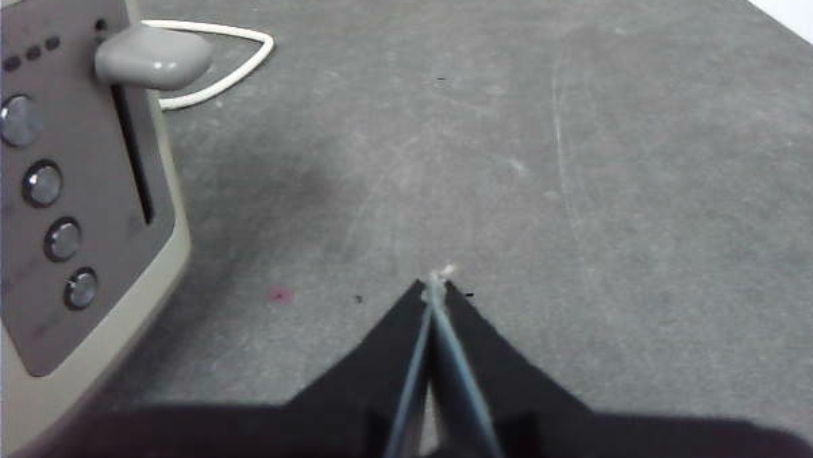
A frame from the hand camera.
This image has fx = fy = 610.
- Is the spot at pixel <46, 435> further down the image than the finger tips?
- Yes.
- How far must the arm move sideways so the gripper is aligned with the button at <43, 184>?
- It's 11.6cm left.
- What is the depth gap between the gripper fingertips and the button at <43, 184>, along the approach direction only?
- Around 5.0cm to go.
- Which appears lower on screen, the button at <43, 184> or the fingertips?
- In the frame, the fingertips appear lower than the button at <43, 184>.
